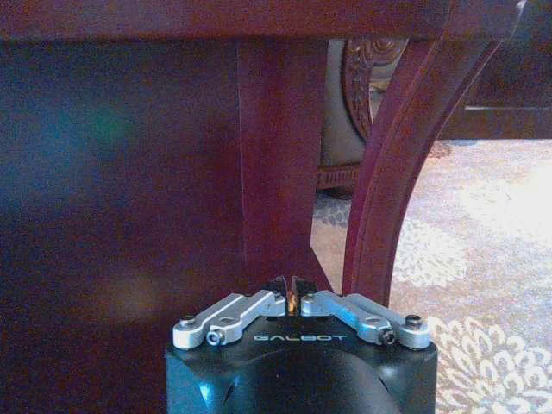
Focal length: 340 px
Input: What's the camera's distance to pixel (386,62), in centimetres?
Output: 100.1 centimetres.
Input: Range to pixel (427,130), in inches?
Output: 14.3 inches.
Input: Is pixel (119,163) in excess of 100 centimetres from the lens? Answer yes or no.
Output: No.
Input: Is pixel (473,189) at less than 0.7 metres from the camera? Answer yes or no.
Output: No.
